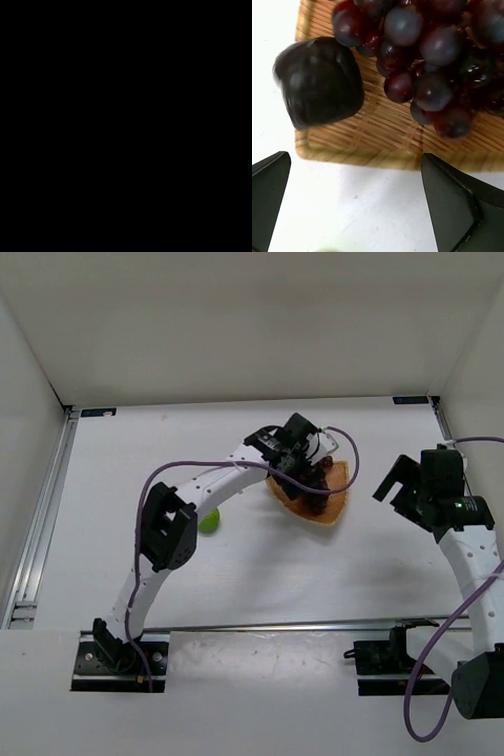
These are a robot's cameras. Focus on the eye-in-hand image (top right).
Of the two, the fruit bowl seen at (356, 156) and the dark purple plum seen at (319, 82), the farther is the fruit bowl.
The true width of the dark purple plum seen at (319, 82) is 0.05 metres.
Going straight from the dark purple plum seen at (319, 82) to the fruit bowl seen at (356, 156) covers 0.07 metres.
